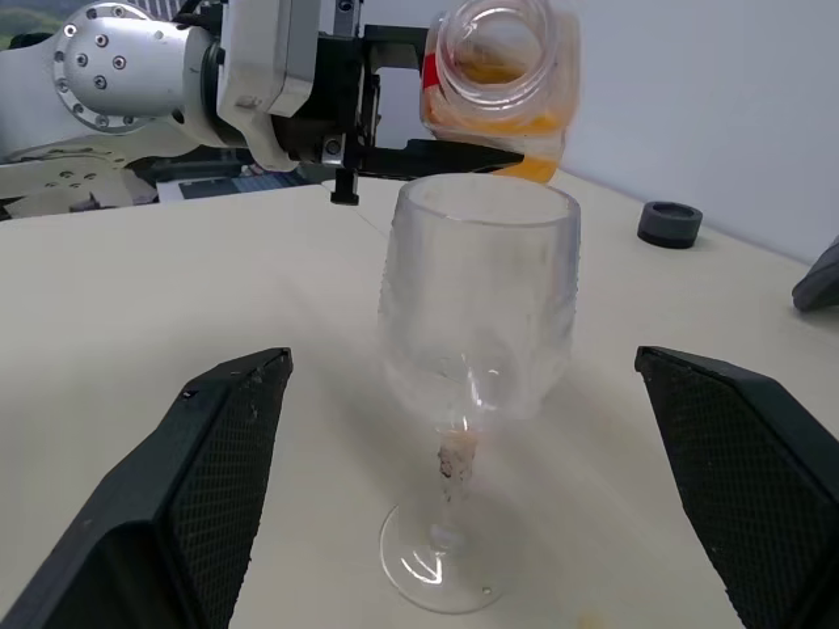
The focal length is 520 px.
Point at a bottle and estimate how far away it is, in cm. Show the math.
Pixel: (502, 58)
Opposite edges: (422, 83), (577, 94)
Size in the image = sqrt((577 - 422)^2 + (94 - 83)^2) = 155 px
Actual size: about 6.1 cm
Depth = focal length * actual size / size in the image = 520 * 6.1 / 155 = 20.5 cm
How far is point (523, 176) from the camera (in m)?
0.232
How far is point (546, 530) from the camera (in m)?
0.264
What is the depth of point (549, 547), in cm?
25.5
